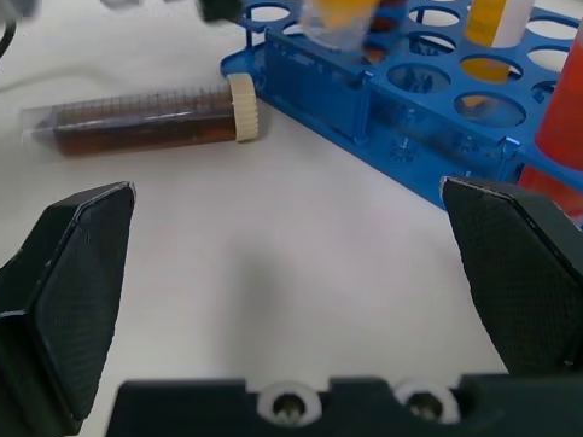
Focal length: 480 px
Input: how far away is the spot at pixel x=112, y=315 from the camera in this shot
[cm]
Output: 8.6 centimeters
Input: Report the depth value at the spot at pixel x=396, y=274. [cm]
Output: 19.3 centimeters
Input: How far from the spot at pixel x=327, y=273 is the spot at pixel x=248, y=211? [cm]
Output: 4.7 centimeters
